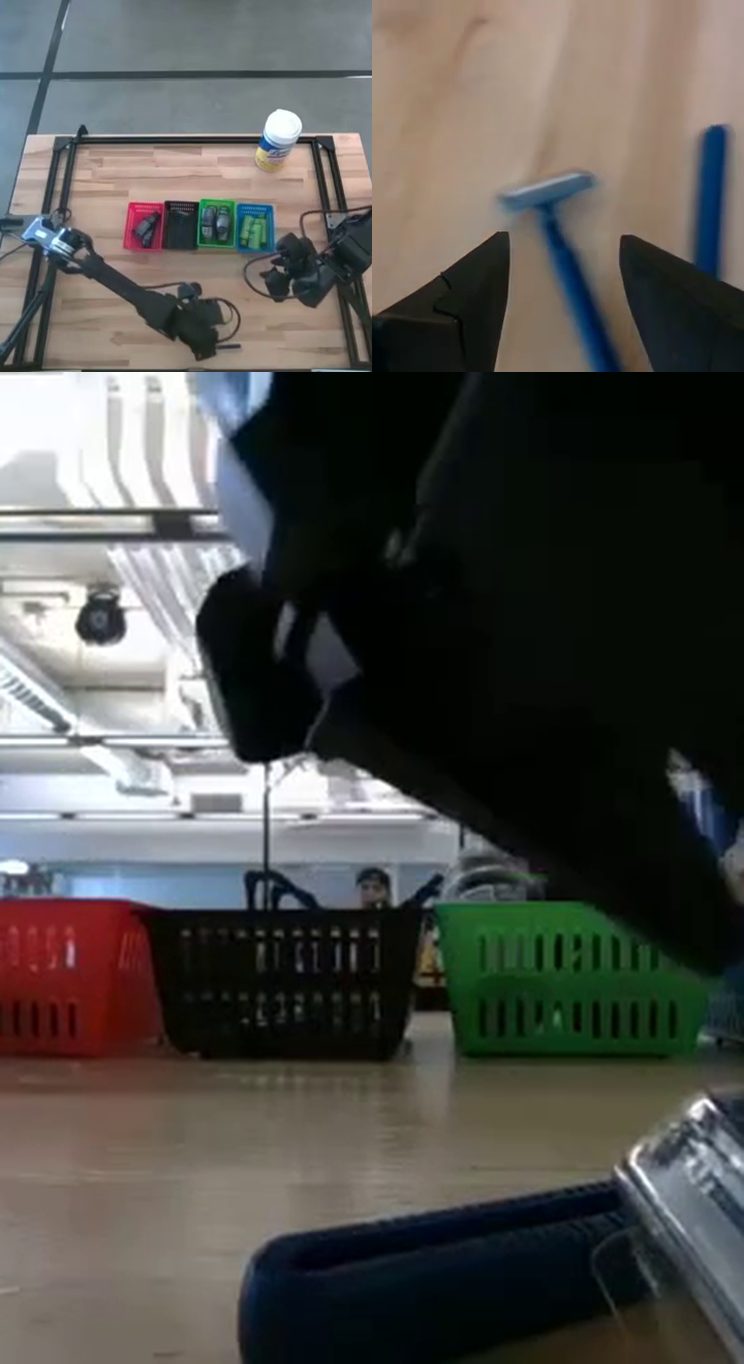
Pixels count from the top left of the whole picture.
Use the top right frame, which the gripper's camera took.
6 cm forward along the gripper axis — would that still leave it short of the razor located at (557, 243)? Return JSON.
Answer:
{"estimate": false}
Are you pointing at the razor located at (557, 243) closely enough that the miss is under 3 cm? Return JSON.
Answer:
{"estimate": true}
